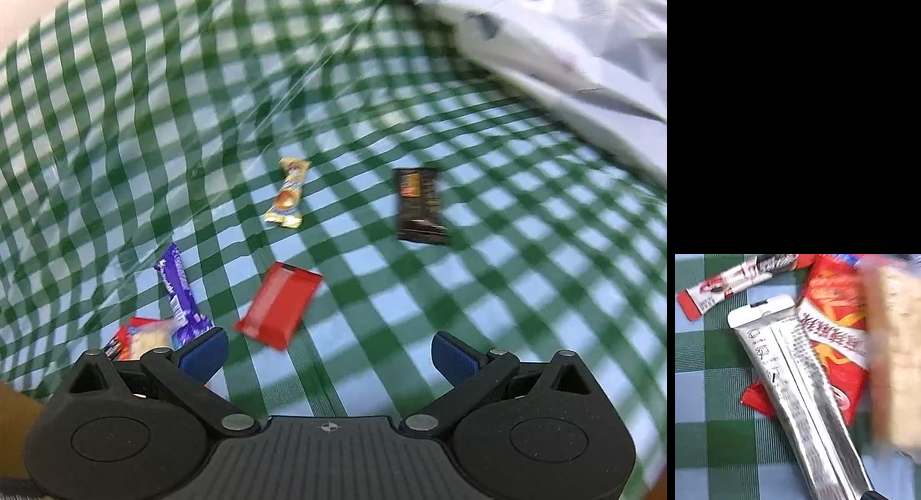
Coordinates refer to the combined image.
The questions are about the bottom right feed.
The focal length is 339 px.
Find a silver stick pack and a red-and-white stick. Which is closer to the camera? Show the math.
Silver stick pack: at (806, 426), depth ≈ 17.8 cm
Red-and-white stick: at (743, 278), depth ≈ 21.3 cm
Compare the depths: 17.8 < 21.3
Closer to the camera: silver stick pack
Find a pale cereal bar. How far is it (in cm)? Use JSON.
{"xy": [903, 353], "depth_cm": 17.0}
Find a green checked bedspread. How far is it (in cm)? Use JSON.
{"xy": [679, 390], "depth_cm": 20.0}
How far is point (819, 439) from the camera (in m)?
0.18
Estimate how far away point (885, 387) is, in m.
0.17
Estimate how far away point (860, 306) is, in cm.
20.3
